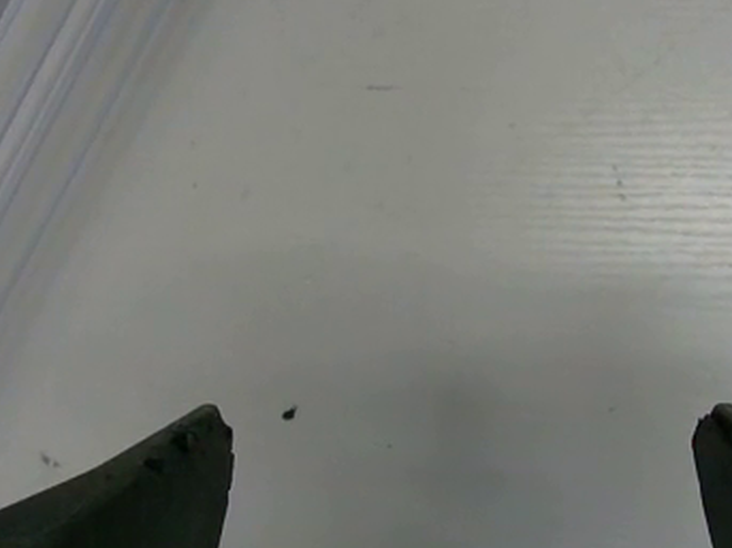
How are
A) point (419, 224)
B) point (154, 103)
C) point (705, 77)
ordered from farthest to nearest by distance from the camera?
point (154, 103) > point (419, 224) > point (705, 77)

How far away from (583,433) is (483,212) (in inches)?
3.48

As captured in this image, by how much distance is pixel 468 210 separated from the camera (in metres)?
0.31

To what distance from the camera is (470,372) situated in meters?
0.31

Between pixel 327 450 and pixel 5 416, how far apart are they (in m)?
0.14

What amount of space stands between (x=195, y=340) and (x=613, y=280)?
0.538 feet

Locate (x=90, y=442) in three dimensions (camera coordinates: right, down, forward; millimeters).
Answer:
(-111, 69, 356)

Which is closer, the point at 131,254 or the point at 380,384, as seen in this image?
the point at 380,384

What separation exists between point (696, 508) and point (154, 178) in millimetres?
241

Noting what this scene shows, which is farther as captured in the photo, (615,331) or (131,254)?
(131,254)

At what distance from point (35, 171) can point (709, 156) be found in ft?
0.87

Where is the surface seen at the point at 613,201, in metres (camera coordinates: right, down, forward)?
(0.088, -0.026, 0.292)

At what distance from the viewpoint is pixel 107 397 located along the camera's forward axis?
1.157 ft

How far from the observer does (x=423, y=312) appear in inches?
12.31

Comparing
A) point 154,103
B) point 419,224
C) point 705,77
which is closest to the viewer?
point 705,77

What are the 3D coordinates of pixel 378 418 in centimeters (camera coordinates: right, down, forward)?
(0.5, 5.5, 31.8)

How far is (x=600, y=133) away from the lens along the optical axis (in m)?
0.29

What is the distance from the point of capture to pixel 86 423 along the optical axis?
356 mm

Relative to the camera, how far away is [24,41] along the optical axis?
0.36 meters

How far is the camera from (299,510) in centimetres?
32.8

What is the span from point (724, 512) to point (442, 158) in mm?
203

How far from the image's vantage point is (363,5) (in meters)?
0.32
